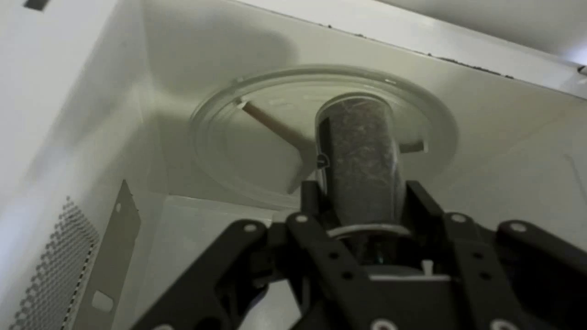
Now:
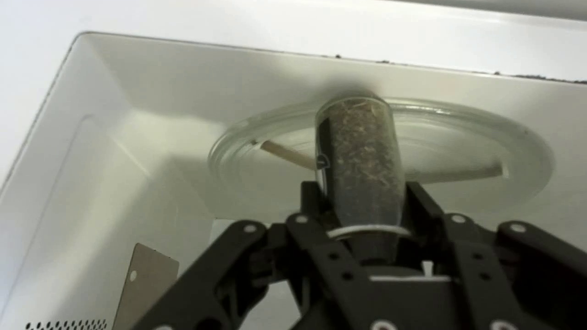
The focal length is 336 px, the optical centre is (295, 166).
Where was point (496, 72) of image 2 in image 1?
[429, 54]
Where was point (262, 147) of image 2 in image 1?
[244, 108]
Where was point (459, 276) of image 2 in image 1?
on the gripper
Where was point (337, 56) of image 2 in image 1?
[329, 26]
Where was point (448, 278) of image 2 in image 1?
on the gripper
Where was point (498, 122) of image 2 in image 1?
[425, 97]
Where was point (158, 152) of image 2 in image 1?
[149, 104]
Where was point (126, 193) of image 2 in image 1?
[128, 127]
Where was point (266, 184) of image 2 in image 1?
[234, 152]
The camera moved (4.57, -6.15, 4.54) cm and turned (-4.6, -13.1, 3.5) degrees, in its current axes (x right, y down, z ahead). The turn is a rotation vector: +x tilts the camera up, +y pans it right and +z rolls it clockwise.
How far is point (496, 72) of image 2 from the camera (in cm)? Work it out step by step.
In image 1: (429, 54)
Lens distortion: small
Without the rotation = (429, 54) rotated by (4.6, 13.1, -3.5) degrees = (526, -6)
Shift in y = -6 - 72 = -78 px
Pixels from centre = -6 - 166 = -172 px
Depth = (focal length * move down - pixels from centre * move ahead) / shift = (336 * (-6.15) - (-172) * 4.54) / (-78) = (-2066.4 - (-780.88)) / (-78) = -1285.52 / (-78) = 16.5 cm
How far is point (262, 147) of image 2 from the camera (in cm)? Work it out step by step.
In image 1: (244, 108)
Lens distortion: small
Without the rotation = (244, 108) rotated by (4.6, 13.1, -3.5) degrees = (317, 81)
Shift in y = 81 - 147 = -66 px
Pixels from centre = 81 - 166 = -85 px
Depth = (focal length * move down - pixels from centre * move ahead) / shift = (336 * (-6.15) - (-85) * 4.54) / (-66) = (-2066.4 - (-385.9)) / (-66) = -1680.5 / (-66) = 25.5 cm
